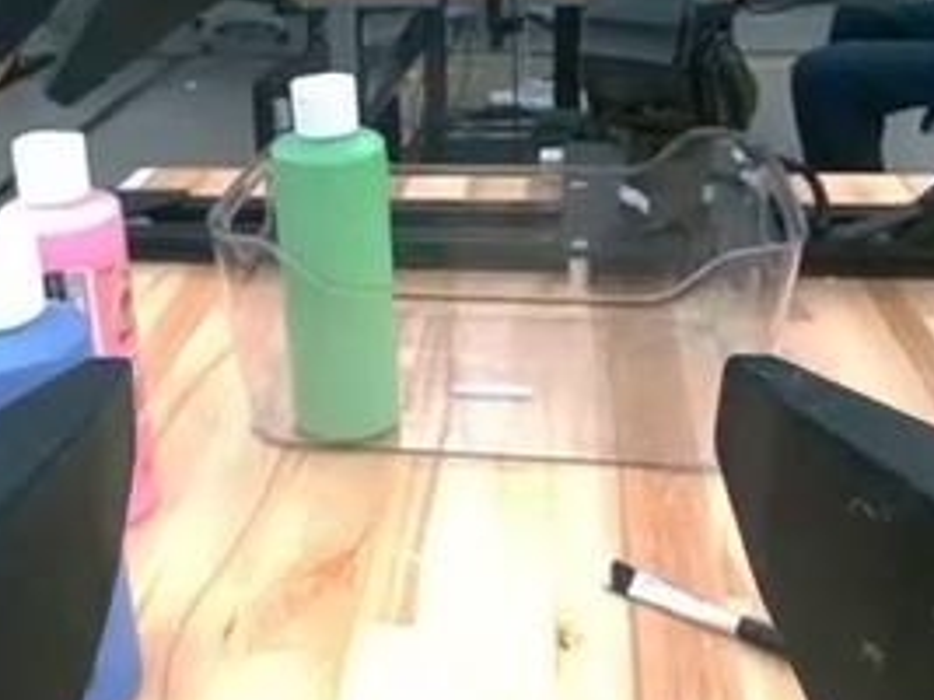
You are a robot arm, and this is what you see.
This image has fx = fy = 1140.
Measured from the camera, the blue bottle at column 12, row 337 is 32.4 cm away.
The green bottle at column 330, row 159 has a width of 4.3 cm.
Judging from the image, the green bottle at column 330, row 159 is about 16.4 cm long.
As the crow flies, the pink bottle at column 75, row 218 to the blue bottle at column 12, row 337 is 10.5 cm.
